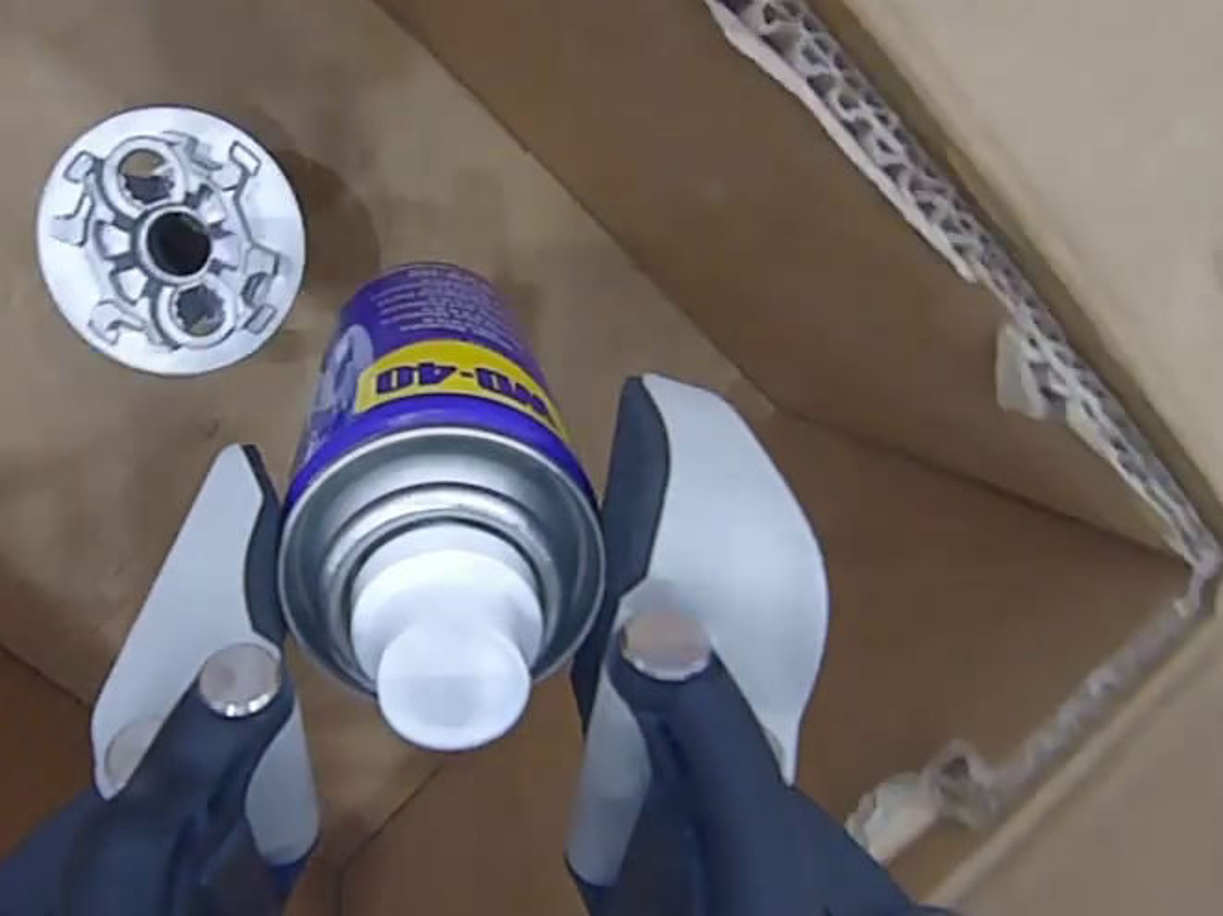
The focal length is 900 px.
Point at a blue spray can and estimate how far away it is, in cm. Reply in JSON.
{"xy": [441, 532], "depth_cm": 10.1}
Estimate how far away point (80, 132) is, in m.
0.242
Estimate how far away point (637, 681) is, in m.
0.087
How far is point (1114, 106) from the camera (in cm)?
10.8
